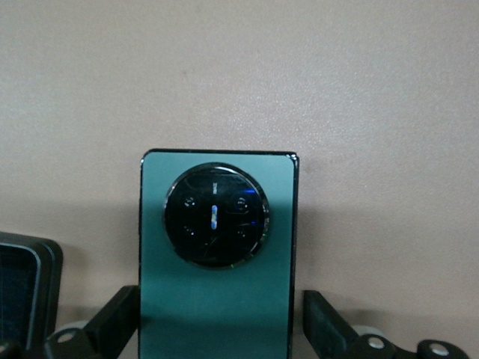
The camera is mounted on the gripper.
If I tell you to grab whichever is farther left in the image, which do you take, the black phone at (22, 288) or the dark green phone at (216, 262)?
the black phone
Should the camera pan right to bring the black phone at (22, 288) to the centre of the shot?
no
